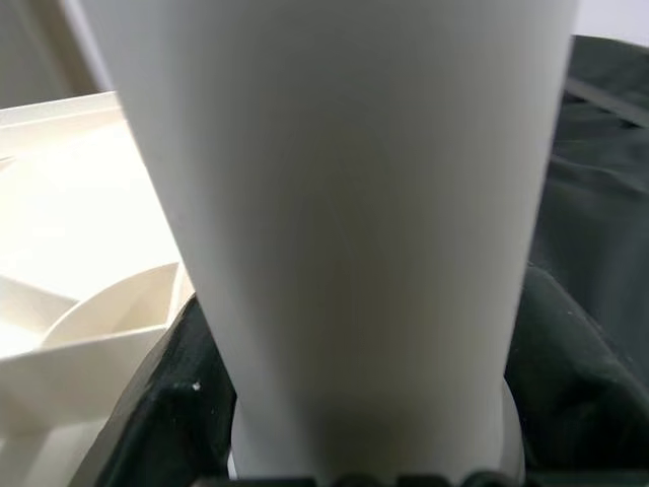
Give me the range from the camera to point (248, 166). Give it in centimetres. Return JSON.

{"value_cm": 4.9}

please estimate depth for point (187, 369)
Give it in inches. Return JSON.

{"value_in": 2.4}

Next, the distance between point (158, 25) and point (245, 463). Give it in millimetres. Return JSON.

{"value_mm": 65}

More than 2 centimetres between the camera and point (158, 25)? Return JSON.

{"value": true}

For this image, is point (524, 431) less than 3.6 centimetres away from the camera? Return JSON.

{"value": false}

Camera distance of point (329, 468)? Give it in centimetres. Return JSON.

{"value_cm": 6.3}

